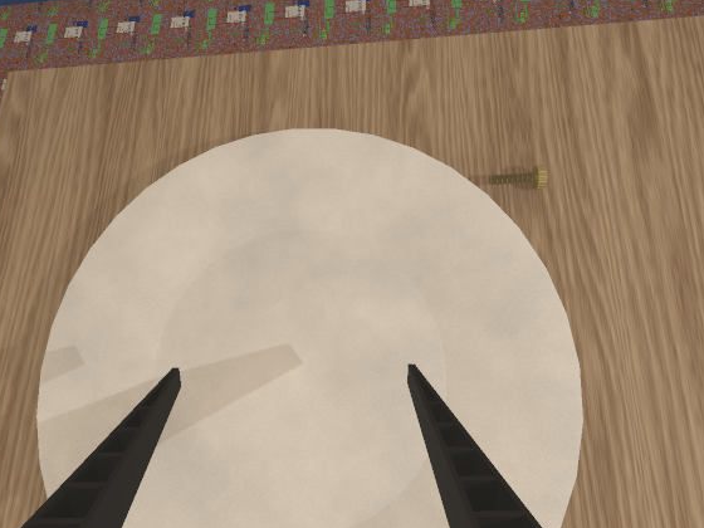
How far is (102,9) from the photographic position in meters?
1.50

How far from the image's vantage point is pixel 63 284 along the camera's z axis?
249mm

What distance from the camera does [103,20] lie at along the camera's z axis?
1.48 meters

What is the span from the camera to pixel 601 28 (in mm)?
266

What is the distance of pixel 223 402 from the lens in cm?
22.1

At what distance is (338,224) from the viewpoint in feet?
0.79

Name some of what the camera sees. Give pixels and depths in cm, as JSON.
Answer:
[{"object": "bolt", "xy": [532, 177], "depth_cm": 23.7}, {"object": "plate", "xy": [311, 352], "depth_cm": 22.5}]

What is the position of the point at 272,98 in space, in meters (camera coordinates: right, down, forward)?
(-0.048, -0.098, 0.272)

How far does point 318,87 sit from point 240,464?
8.18 inches

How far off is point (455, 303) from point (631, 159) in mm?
118

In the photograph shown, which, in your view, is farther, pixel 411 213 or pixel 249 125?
pixel 249 125

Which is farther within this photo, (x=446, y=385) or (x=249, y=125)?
(x=249, y=125)

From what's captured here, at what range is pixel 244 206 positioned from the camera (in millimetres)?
243

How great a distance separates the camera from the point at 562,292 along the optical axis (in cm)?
22.8

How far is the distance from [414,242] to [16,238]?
230mm

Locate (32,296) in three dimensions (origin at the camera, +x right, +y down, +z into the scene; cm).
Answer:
(-18.0, 1.8, 24.9)

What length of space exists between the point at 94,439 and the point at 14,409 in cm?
5.8
